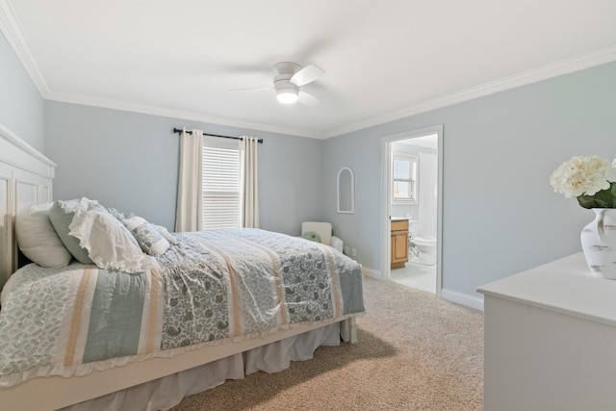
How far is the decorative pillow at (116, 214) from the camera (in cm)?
242.4
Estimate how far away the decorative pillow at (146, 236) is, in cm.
207.0
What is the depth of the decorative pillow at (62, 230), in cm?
160.2
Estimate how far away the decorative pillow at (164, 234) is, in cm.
251.5
